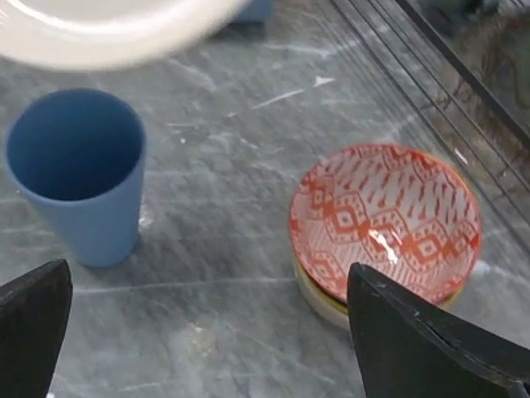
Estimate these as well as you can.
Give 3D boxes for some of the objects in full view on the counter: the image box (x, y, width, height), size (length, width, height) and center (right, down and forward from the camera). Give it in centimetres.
blue plastic cup: [5, 89, 141, 179], [8.5, 8.3, 12.9], [-12.4, -0.4, 36.7] cm

